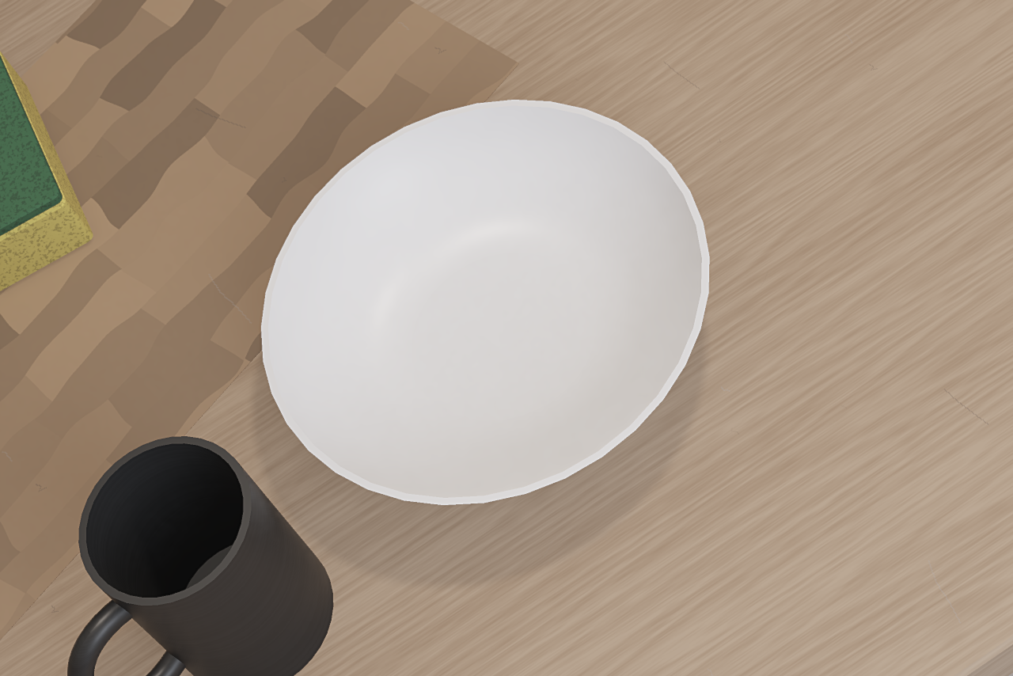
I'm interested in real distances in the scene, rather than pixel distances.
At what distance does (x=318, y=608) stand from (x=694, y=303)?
0.618ft

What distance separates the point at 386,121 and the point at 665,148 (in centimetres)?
13.0

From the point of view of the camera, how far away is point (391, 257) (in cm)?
94.7

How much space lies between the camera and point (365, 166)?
942mm

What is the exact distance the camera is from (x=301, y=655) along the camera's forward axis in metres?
0.870

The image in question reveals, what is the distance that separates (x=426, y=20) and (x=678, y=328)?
22.4 centimetres

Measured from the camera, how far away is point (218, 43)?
1045mm

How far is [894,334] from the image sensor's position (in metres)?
0.880

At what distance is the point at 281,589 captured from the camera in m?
0.838

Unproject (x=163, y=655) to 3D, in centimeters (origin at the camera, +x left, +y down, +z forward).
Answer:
(13.3, 12.3, 86.7)

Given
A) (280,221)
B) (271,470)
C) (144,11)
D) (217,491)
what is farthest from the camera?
(144,11)

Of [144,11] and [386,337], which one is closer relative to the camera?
[386,337]

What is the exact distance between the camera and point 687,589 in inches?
33.48

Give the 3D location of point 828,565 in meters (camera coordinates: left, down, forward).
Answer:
(-0.121, 0.085, 0.840)

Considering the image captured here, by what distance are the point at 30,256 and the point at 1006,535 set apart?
444mm

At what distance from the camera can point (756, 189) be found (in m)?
0.929

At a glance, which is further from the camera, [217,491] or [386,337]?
[386,337]

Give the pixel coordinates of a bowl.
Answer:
(485,301)
